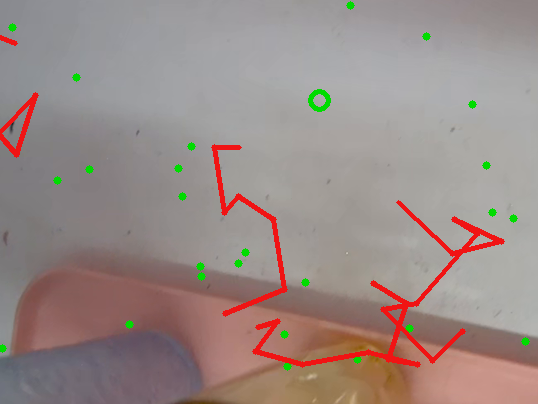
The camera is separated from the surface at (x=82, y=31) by 0.368 metres.
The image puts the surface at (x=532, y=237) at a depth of 0.252 metres.
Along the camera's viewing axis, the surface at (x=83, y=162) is 0.366 metres out.
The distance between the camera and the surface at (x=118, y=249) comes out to 0.353 metres.
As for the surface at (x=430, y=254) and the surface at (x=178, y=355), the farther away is the surface at (x=178, y=355).
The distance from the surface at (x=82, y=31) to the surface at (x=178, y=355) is 0.190 metres.
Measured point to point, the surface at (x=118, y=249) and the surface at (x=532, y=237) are 0.235 metres apart.
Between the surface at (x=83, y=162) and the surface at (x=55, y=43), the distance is 0.072 metres.
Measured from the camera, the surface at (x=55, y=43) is 0.376 metres away.
